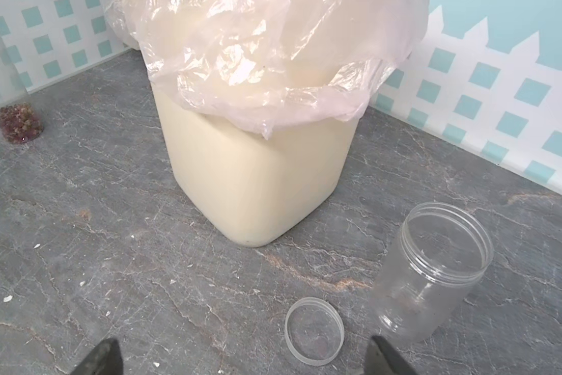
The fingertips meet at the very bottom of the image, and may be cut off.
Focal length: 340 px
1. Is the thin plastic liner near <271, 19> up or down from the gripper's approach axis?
up
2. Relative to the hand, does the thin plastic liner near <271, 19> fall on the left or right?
right
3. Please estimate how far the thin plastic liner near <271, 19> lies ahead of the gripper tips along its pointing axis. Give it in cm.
13.8 centimetres
